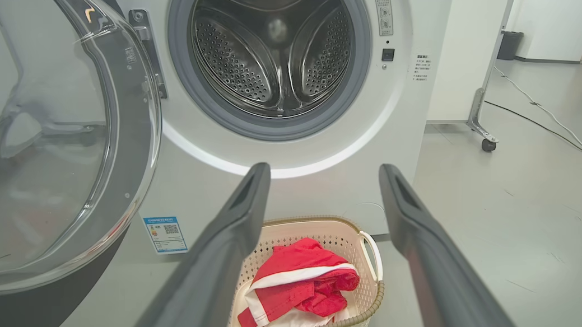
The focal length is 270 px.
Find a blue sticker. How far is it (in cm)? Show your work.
Pixel: (161, 225)
Opposite edges: (151, 239), (180, 229)
Size in pixels = √((180 − 151)² + (239 − 229)²) = 31 px
Physical size ≈ 6.5 cm
Depth = focal length × physical size / size in pixels = 270 × 6.5 / 31 = 56.6 cm
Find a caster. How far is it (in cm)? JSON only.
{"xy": [487, 144], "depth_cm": 110.8}
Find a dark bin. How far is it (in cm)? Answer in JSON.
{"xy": [512, 37], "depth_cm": 280.8}
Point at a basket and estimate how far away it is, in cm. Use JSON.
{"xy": [338, 234], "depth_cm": 53.2}
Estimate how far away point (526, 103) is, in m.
1.693
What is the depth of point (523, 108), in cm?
160.2
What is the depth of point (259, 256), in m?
0.524
